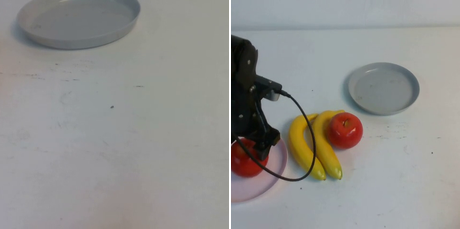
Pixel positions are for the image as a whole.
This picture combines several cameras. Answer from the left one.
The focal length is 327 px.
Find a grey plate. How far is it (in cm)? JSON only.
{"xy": [79, 15], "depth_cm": 51.2}
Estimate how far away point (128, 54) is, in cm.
42.9
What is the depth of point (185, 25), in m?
0.48
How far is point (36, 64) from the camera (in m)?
0.42
